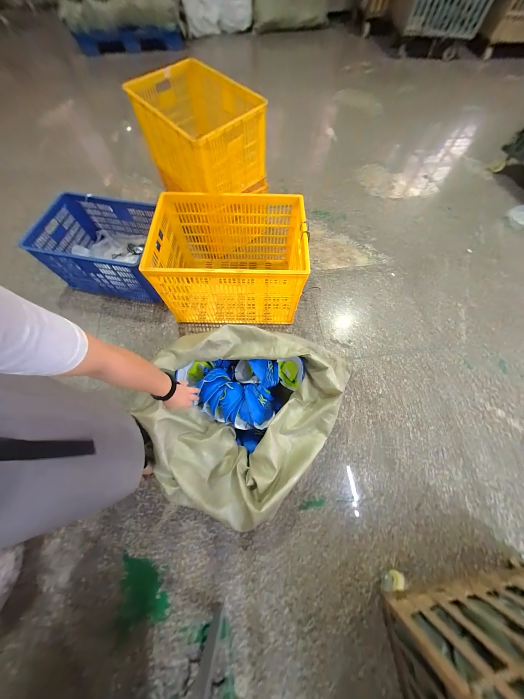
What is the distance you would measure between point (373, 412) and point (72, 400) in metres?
1.139

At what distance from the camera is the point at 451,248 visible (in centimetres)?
146.8

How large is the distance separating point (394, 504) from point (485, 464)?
477mm

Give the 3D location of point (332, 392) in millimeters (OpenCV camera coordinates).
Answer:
(271, 163, 845)

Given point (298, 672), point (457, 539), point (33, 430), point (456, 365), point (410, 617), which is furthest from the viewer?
point (456, 365)

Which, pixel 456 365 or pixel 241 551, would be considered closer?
pixel 241 551

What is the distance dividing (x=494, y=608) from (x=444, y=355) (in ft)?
3.155

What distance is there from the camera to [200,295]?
996 millimetres

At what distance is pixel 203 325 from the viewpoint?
1240 millimetres

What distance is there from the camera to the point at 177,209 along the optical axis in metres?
1.119

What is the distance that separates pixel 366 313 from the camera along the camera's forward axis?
50.31 inches

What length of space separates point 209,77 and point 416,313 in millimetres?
1737

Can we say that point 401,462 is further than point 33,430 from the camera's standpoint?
Yes

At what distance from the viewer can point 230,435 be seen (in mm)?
900

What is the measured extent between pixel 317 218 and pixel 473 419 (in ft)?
4.938

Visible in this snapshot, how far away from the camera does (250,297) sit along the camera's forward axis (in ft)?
3.339

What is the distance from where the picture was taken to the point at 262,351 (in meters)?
0.868

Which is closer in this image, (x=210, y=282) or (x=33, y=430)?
(x=33, y=430)

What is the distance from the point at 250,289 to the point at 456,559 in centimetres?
136.5

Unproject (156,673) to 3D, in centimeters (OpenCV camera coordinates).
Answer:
(-34.9, 106.7, 72.8)

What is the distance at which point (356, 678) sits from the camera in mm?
748

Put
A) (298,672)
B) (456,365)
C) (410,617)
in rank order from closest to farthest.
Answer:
(410,617) → (298,672) → (456,365)

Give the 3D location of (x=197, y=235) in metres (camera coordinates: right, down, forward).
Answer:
(-0.371, -0.651, 1.265)
